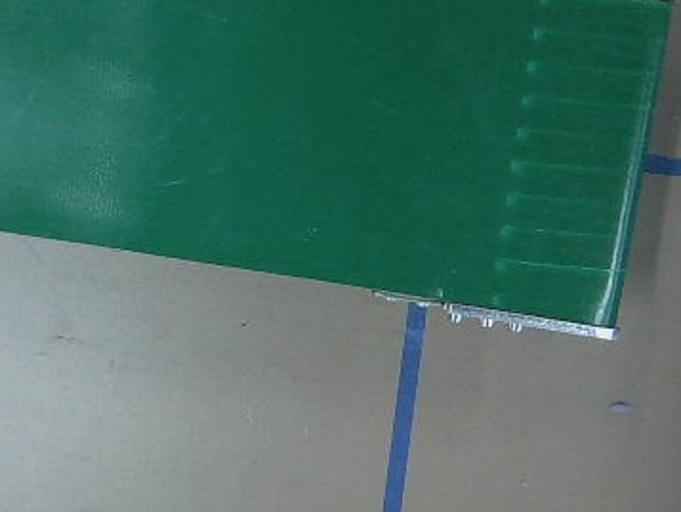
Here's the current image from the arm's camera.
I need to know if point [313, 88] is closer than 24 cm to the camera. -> no
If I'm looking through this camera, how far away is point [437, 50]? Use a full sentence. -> In camera coordinates, point [437, 50] has a depth of 39.8 cm.
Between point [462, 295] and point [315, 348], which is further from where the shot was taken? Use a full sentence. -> Between point [315, 348] and point [462, 295], the more distant from the lens is point [315, 348].
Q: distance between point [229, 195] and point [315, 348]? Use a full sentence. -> As the crow flies, point [229, 195] to point [315, 348] is 11.6 cm.
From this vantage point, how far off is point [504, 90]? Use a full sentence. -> In this image, the depth of point [504, 90] is roughly 40.1 cm.
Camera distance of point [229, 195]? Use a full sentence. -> The range from the camera to point [229, 195] is 40.6 cm.
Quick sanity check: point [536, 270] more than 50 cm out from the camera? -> no
